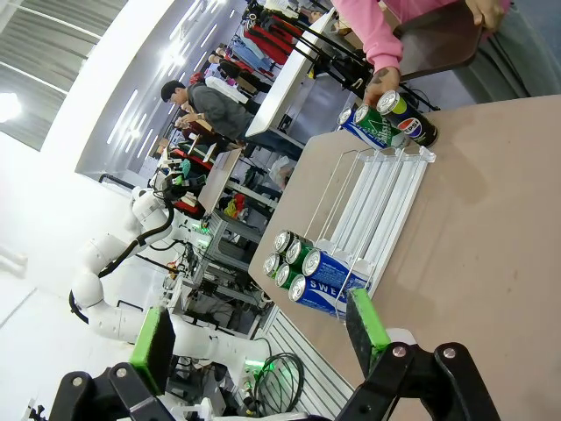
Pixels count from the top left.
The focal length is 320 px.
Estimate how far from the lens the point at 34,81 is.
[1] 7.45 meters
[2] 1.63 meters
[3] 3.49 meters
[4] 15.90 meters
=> 3
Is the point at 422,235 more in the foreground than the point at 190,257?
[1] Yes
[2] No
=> 1
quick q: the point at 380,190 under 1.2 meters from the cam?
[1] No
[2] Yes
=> 2
